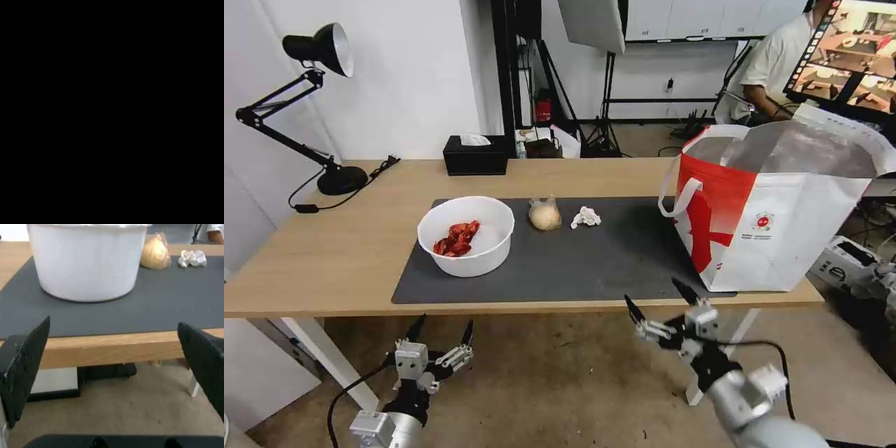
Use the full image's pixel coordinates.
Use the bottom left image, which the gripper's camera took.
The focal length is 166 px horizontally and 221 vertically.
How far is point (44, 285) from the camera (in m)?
0.279
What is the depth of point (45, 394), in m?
1.117
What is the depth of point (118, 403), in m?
1.136
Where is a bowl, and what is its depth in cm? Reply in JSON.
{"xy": [87, 258], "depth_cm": 23.3}
